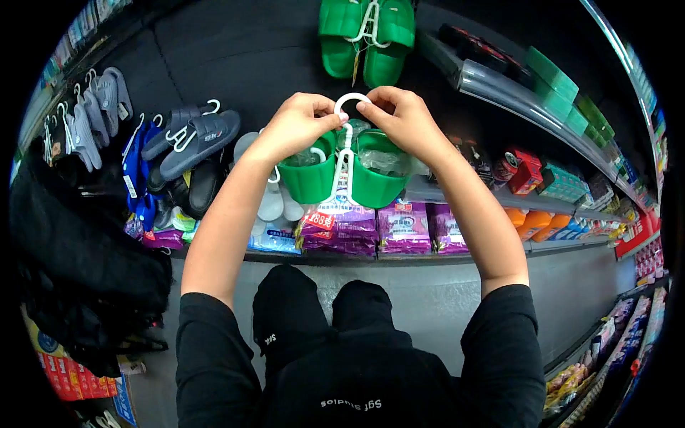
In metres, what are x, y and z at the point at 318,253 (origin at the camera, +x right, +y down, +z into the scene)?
(-0.096, 0.126, 0.821)

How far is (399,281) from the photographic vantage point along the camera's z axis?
95.6cm

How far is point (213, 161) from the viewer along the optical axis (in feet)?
1.788

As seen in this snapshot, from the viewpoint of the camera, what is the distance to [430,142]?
22.9cm

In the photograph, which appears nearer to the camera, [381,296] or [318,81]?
[318,81]

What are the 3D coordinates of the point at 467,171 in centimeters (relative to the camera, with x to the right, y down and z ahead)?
(15.1, -5.9, 23.2)

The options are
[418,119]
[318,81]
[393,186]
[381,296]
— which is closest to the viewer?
[418,119]

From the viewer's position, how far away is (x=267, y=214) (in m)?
0.600

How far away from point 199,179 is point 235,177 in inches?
17.71

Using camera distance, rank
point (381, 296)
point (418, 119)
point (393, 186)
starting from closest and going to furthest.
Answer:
1. point (418, 119)
2. point (393, 186)
3. point (381, 296)

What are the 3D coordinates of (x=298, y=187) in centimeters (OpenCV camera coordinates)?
(-7.2, -5.3, 34.6)

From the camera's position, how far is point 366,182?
1.122ft

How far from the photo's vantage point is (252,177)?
225mm

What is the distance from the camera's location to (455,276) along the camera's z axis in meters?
0.960

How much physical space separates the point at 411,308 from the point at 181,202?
104.1 cm

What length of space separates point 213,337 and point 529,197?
3.090 ft

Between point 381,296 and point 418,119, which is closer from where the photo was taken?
point 418,119

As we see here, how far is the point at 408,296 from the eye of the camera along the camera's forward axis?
932 mm

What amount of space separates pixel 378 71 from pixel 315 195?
12.85 inches

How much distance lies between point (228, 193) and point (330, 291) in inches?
30.31

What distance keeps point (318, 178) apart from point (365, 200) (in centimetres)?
9.2

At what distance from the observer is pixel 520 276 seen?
237mm
